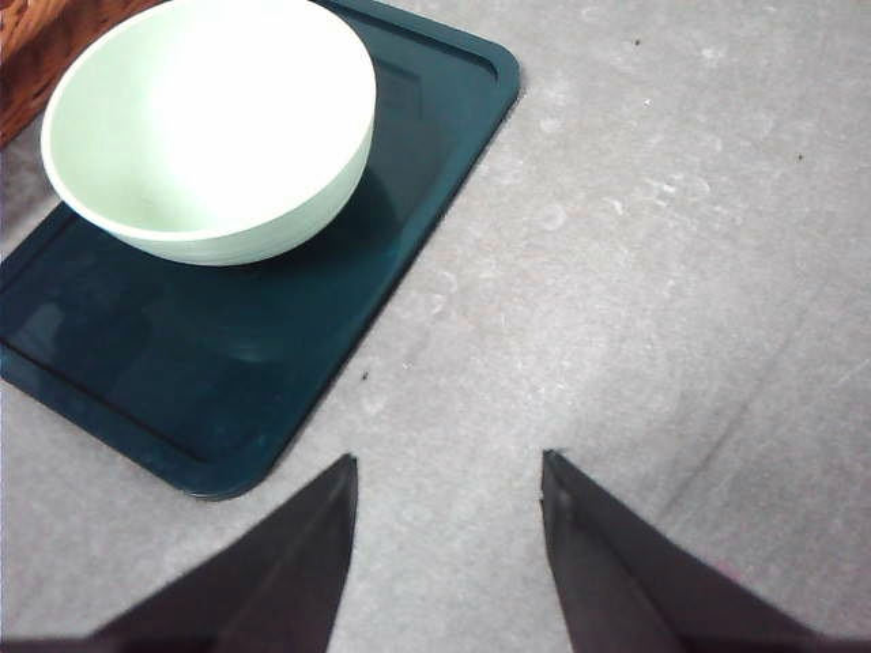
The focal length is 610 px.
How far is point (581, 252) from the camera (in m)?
0.286
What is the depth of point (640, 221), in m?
0.292
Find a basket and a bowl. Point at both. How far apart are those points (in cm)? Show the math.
Basket: at (41, 41), depth: about 30.2 cm
Bowl: at (211, 129), depth: about 29.8 cm
Gap in the image plane: about 9.7 cm
Depth gap = 30.2 - 29.8 = 0.4 cm
Total distance = sqrt(gap in the image plane^2 + depth gap^2) = sqrt(9.7^2 + 0.4^2) = 9.7 cm
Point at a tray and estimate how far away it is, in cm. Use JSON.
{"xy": [165, 395], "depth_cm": 25.7}
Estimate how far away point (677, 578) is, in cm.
7.8
